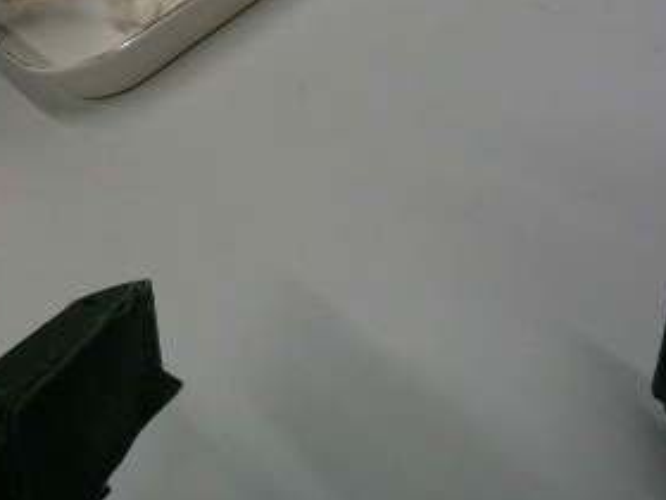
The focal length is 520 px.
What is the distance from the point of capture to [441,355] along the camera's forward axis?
113 mm

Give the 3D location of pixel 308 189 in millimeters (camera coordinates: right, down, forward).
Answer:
(-7, -17, 150)

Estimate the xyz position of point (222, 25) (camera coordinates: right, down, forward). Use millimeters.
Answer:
(-43, -89, 208)

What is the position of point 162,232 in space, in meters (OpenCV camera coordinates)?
(-0.049, -0.005, 0.152)

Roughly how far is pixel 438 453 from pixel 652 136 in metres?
0.102

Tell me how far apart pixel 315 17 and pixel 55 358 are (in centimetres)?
17.0

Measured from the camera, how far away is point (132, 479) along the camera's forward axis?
4.42 inches

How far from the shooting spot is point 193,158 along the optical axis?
0.549ft

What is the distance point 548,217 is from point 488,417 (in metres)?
0.053

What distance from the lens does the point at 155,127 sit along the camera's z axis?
18.1 centimetres

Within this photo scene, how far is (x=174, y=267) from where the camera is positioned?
0.471ft

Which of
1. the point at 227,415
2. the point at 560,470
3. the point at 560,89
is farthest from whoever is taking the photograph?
the point at 560,89

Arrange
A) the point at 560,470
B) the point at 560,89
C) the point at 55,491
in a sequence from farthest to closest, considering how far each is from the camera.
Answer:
the point at 560,89 → the point at 560,470 → the point at 55,491

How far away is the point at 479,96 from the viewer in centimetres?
15.7

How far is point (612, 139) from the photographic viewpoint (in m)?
0.137

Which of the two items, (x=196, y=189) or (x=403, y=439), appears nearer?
(x=403, y=439)

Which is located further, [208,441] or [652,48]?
[652,48]

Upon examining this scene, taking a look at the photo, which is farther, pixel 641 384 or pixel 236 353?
pixel 236 353

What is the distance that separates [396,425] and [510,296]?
39 mm

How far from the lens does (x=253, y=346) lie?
125 mm

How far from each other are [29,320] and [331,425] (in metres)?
0.091

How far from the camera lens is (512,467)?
0.097 m

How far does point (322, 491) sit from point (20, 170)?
0.500 feet
